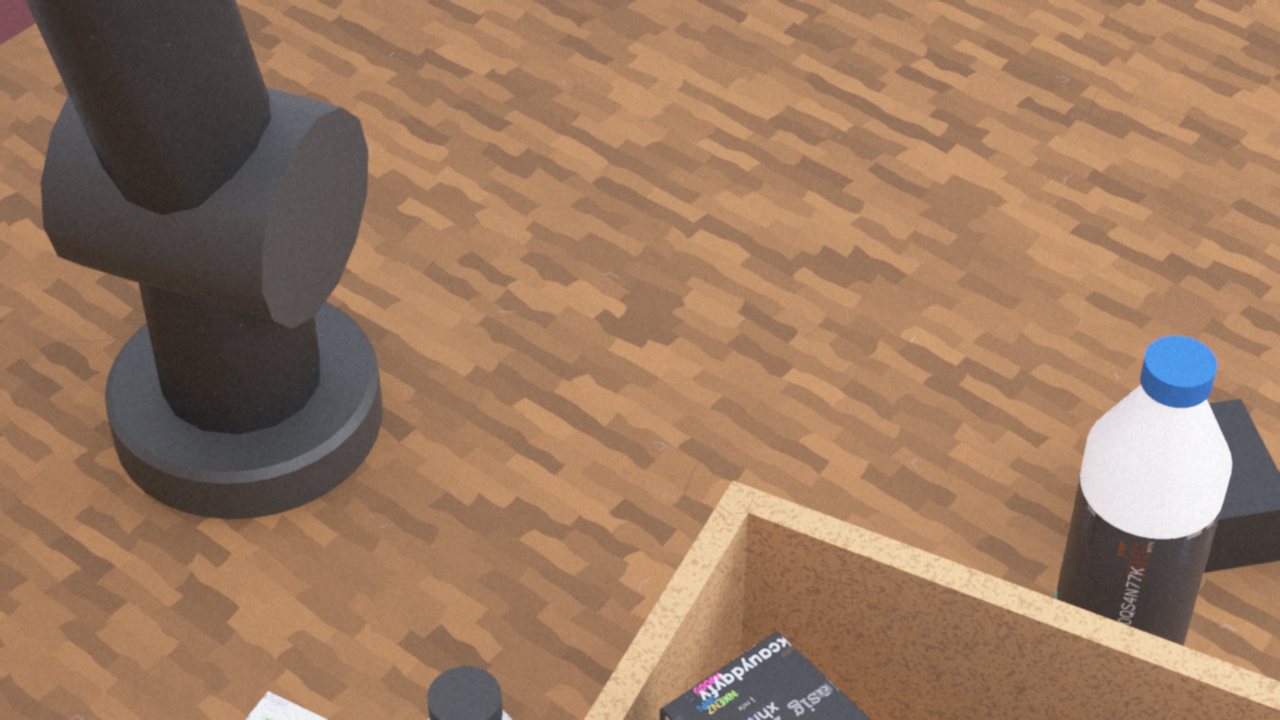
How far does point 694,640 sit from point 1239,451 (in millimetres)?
315

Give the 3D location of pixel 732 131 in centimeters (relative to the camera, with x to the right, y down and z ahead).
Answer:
(5.4, -13.4, 138.5)

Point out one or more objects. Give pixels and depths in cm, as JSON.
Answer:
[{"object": "bottle", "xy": [1149, 497], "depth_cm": 100.4}]

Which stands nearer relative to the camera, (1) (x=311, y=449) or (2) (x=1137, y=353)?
(1) (x=311, y=449)

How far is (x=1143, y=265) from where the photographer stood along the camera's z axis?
130.6cm

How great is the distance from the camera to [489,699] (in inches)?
37.34

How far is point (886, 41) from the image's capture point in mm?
1444

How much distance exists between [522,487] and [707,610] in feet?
0.672

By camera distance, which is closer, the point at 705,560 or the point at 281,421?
the point at 705,560

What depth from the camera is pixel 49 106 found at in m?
1.400

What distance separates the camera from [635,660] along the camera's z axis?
0.966 meters

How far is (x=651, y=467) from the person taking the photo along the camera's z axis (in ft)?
3.940

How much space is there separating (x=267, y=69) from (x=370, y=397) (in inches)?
12.50

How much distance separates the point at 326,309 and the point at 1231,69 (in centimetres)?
57.6

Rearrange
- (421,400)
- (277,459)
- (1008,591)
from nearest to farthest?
(1008,591) < (277,459) < (421,400)

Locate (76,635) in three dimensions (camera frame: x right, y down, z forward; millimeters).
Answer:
(-269, 132, 1126)

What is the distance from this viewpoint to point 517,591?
3.756ft

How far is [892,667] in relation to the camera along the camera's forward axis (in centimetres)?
104.7
